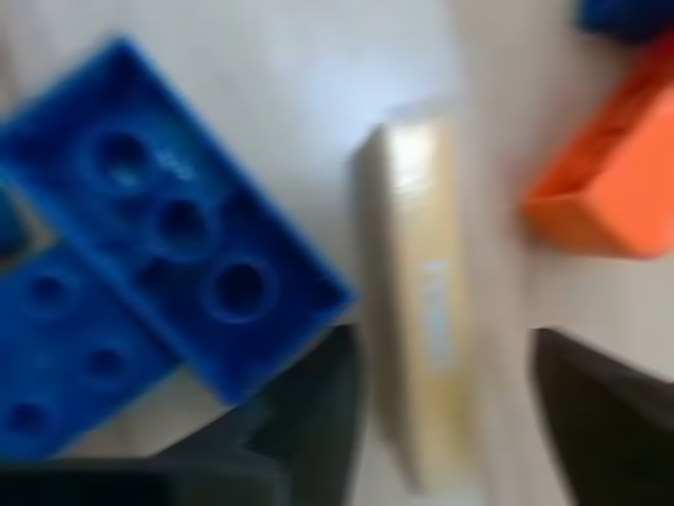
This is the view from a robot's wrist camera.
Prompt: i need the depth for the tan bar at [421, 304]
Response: 106 mm.

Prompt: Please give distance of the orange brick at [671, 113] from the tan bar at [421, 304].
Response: Estimated: 65 mm.

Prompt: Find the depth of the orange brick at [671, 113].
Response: It's roughly 108 mm from the lens.

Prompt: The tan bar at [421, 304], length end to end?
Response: About 77 mm, I think.

